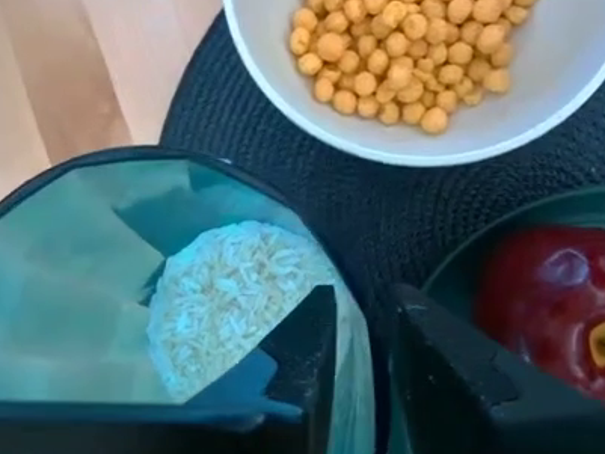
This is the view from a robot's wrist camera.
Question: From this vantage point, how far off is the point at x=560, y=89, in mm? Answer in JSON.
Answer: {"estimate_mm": 176}

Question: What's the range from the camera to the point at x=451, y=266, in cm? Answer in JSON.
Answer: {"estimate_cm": 21.7}

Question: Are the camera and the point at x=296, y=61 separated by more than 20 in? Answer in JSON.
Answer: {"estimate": false}

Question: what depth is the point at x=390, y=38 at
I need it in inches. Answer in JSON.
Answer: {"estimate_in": 8.5}

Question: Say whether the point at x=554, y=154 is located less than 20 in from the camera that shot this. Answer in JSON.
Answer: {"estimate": true}

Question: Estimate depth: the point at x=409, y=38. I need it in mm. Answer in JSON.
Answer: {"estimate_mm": 216}

